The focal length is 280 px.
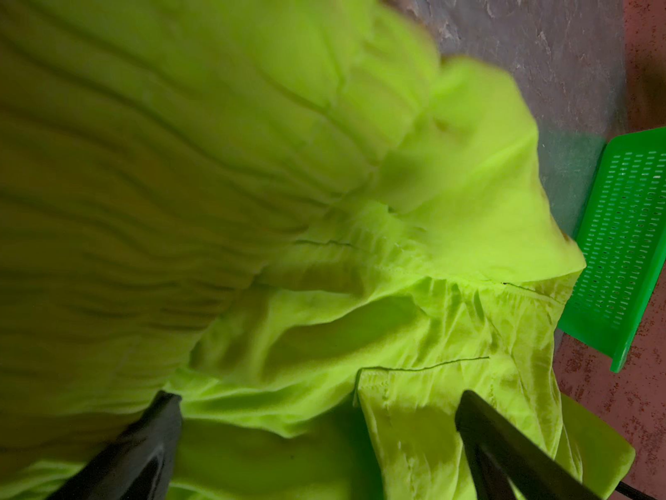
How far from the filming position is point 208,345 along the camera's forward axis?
0.102 metres

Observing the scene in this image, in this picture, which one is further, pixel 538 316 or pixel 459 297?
pixel 538 316

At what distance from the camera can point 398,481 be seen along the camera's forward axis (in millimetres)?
154

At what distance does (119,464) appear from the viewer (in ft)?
0.213

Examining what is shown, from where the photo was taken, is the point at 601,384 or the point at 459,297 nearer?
the point at 459,297

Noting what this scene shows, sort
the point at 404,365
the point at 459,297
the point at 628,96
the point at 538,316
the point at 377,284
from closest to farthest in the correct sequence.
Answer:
1. the point at 377,284
2. the point at 404,365
3. the point at 459,297
4. the point at 538,316
5. the point at 628,96

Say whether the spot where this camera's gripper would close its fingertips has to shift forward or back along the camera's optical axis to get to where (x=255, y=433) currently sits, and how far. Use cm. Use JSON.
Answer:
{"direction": "forward", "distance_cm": 3.3}

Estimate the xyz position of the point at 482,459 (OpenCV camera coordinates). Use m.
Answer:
(0.044, 0.057, 0.085)

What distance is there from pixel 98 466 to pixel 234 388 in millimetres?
48

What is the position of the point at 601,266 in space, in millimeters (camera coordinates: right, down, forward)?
(415, 23, 457)

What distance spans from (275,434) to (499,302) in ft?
0.704

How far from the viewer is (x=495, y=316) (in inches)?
9.80

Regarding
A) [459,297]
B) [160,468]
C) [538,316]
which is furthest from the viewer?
[538,316]

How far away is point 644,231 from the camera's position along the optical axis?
421mm

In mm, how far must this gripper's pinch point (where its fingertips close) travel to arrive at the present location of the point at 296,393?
37

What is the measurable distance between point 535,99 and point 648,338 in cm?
68.8

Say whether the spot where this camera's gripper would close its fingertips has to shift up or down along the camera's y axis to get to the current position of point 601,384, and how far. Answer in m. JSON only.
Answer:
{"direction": "down", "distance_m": 0.234}

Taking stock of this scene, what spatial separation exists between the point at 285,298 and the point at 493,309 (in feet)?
0.662

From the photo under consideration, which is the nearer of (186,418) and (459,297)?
(186,418)

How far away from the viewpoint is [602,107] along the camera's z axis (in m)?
0.416

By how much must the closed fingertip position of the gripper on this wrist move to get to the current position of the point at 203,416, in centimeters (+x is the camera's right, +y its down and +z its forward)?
(-4.5, 1.0, 1.3)

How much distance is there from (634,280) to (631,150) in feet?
0.596

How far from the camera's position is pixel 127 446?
69 millimetres

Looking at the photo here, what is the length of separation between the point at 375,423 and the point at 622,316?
1.583ft

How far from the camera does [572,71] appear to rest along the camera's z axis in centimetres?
30.3

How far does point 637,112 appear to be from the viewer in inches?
22.34

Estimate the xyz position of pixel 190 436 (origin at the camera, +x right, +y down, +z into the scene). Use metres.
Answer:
(-0.058, 0.071, 0.112)
